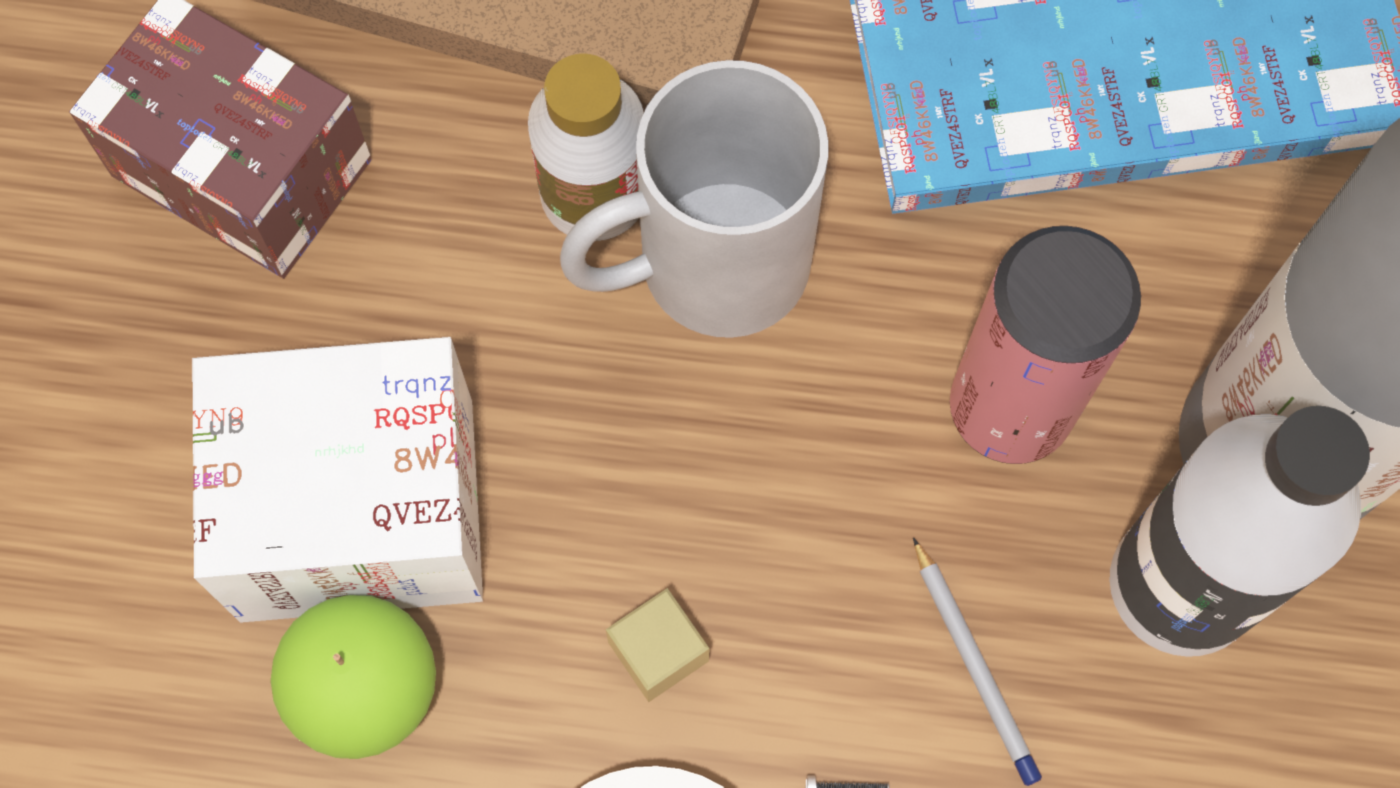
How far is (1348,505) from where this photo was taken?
2.157 ft

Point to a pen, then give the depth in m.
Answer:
(977, 668), 0.783 m

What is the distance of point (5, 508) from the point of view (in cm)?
81.1

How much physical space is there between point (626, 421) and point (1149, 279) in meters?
0.234

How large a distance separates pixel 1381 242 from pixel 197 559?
42.6cm

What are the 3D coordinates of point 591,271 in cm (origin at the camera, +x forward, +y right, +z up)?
(79.6, -4.4, 5.0)

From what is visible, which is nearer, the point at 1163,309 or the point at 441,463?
the point at 441,463

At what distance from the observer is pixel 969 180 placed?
0.840 meters

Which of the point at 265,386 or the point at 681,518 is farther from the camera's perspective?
the point at 681,518

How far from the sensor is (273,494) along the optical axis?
730 millimetres

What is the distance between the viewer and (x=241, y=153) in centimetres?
79.3

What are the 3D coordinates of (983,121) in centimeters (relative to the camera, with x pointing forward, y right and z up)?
(84.9, 12.3, 11.8)

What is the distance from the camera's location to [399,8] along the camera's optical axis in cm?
85.9

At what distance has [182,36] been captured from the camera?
31.87 inches

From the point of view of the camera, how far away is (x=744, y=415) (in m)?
0.825

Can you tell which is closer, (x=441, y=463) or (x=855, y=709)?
(x=441, y=463)

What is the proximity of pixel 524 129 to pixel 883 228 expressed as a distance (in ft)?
0.540

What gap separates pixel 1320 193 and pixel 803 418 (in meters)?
0.251
